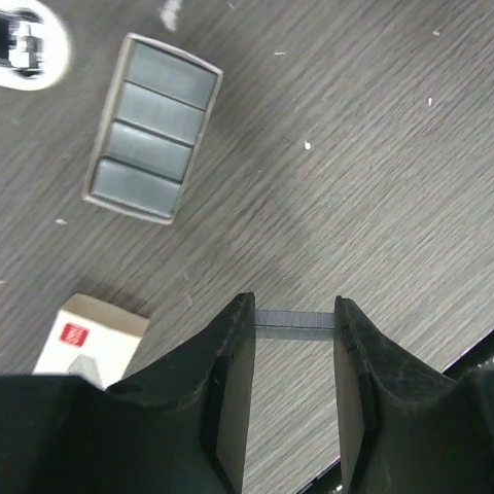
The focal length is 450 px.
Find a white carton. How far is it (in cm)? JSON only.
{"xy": [98, 331], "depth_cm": 16.3}
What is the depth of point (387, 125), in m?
0.169
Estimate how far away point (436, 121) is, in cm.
17.2
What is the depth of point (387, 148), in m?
0.172
